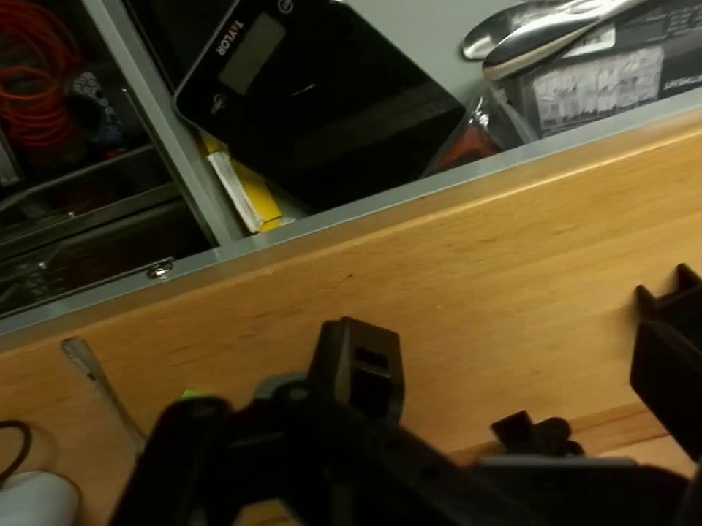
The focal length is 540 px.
point (667, 483) vs point (674, 218), which is further away

Point (674, 218).

distance from camera to point (572, 496)?

Approx. 8.5 cm.

Estimate the distance between the camera and point (622, 223).

Approx. 34.7 cm.

Which of these is closer to the viewer: point (336, 418) or point (591, 229)?

Point (336, 418).

What depth does the camera see point (507, 204) at?

Approx. 34.4 cm.

